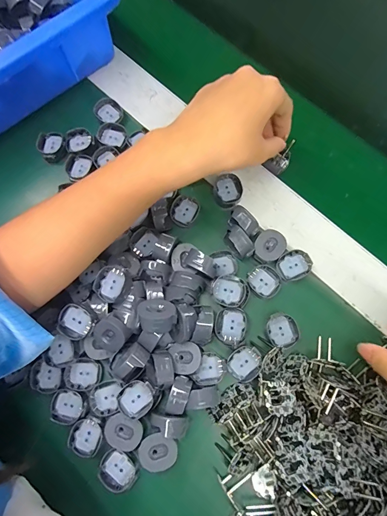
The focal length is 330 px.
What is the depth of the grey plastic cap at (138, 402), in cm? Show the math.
Edge pixels: (136, 380), (136, 419)
Real size ≈ 3.0 cm
Size in the image = 419 - 380 = 39 px
Distance from the camera = focal length · real size / size in the image = 330 · 3.0 / 39 = 25.4 cm
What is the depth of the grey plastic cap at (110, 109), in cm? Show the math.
Edge pixels: (93, 111), (123, 111)
Real size ≈ 3.0 cm
Size in the image = 123 - 93 = 30 px
Distance from the camera = focal length · real size / size in the image = 330 · 3.0 / 30 = 33.0 cm
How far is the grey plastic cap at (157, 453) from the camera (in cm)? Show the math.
Edge pixels: (136, 452), (177, 452)
Real size ≈ 3.1 cm
Size in the image = 177 - 136 = 41 px
Distance from the camera = focal length · real size / size in the image = 330 · 3.1 / 41 = 25.0 cm
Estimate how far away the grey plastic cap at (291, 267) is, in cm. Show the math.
Edge pixels: (279, 275), (308, 255)
Real size ≈ 3.0 cm
Size in the image = √((308 - 279)² + (275 - 255)²) = 35 px
Distance from the camera = focal length · real size / size in the image = 330 · 3.0 / 35 = 28.3 cm
